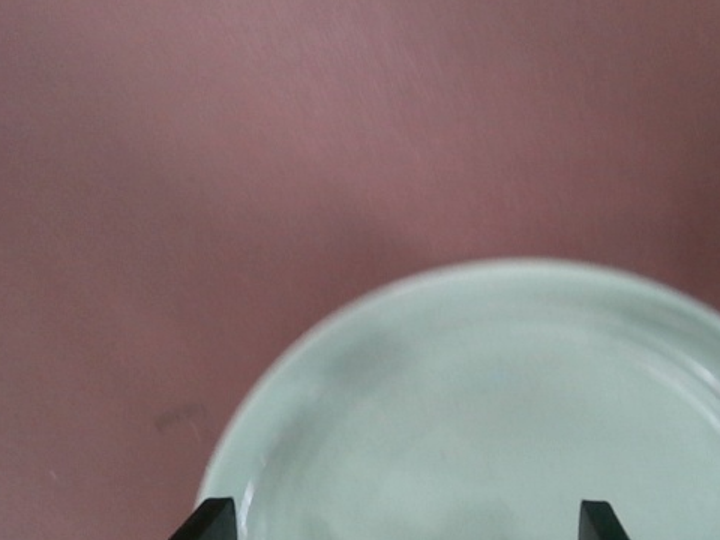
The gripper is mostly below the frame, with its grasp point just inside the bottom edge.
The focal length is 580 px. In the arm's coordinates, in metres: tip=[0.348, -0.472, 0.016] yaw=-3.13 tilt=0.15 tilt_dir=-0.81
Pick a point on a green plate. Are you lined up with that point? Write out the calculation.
Green plate: at (431, 435)
Going straight down, the gripper lands at: (419, 508)
Offset right in the image ≈ 0.004 m
Offset up in the image ≈ 0.024 m
Image right, in the arm's axes = (cos(yaw), sin(yaw)) = (cos(-3.13), sin(-3.13)) = (-1.000, -0.012)
Image up, in the arm's axes = (-sin(yaw), cos(yaw)) = (0.012, -1.000)
Move = offset right · image right + offset up · image up = 0.004 · (-1.000, -0.012) + 0.024 · (0.012, -1.000) = (-0.004, -0.024) m
Goal = tip + move = (0.348, -0.472) + (-0.004, -0.024) = (0.344, -0.496) m
Length of the move = √((-0.004)² + (-0.024)²) = 0.024 m
Lined up (within 0.02 m)? 0.024 ≥ 0.02, so no
